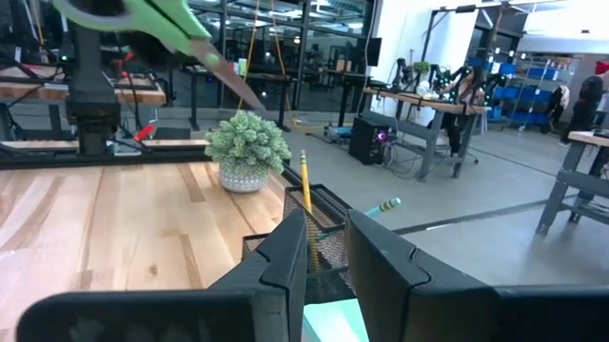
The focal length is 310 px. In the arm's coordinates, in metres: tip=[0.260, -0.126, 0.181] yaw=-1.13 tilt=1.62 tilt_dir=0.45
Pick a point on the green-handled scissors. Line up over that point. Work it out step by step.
Green-handled scissors: at (162, 18)
Where the gripper would land: below the picture
Error right in the picture ≈ -0.123 m
Error up in the picture ≈ 0.141 m
Picture right, in the arm's axes = (cos(yaw), sin(yaw)) = (cos(-1.13), sin(-1.13)) = (0.427, -0.904)
Picture up, in the arm's axes = (-sin(yaw), cos(yaw)) = (0.904, 0.427)
Move = error right · picture right + error up · picture up = -0.123 · (0.427, -0.904) + 0.141 · (0.904, 0.427) = (0.075, 0.171) m
New position = tip + move = (0.260, -0.126) + (0.075, 0.171) = (0.335, 0.045) m
Distance to move = √(0.075² + 0.171²) = 0.187 m
Lined up before the move (within 0.02 m)? 0.187 ≥ 0.02, so no
